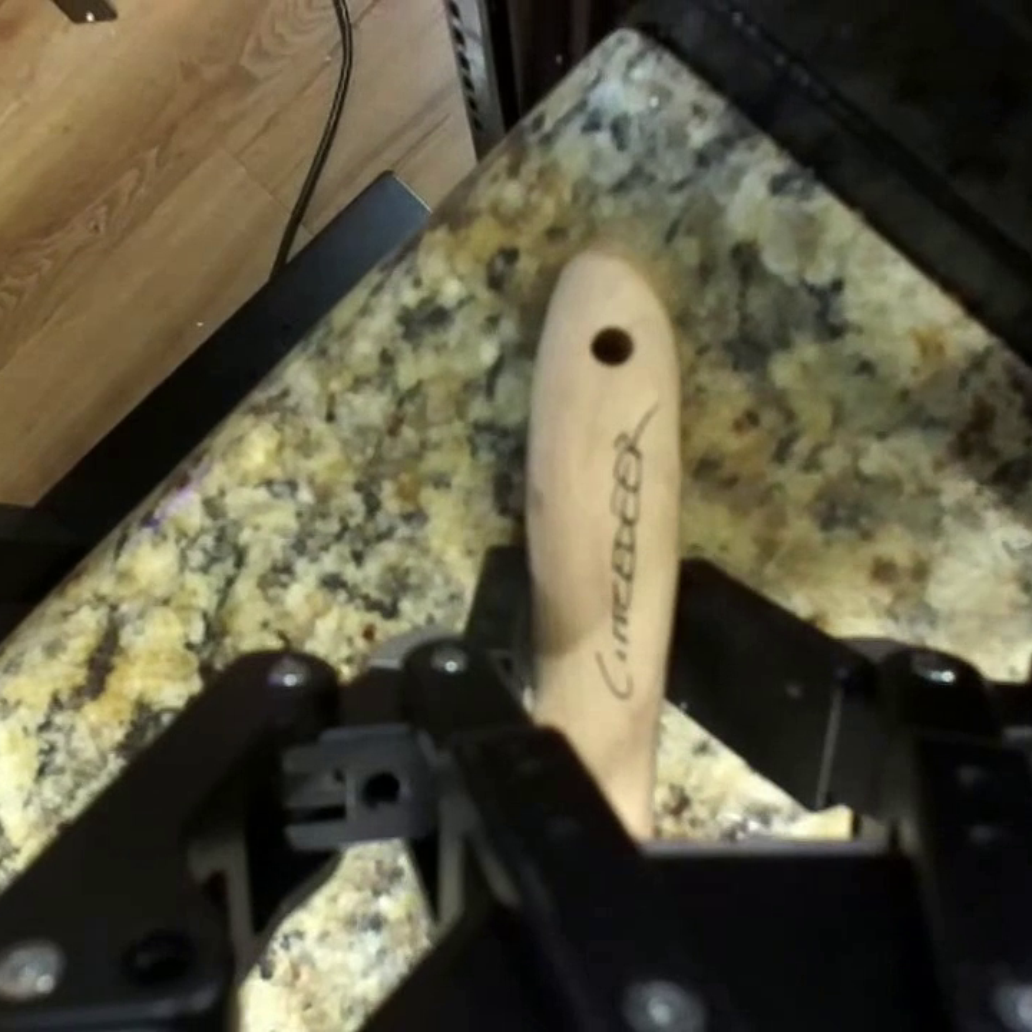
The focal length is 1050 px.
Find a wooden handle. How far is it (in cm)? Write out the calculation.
Location: (607, 367)
Edge pixels: (529, 543), (678, 546)
Span in pixels = sqrt((678 - 529)**2 + (546 - 543)**2) = 149 px
Physical span ~ 2.2 cm
Depth = focal length * physical span / span in pixels = 1050 * 2.2 / 149 = 15.5 cm
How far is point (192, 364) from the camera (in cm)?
94.6
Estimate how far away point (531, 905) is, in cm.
8.1
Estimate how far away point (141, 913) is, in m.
0.089
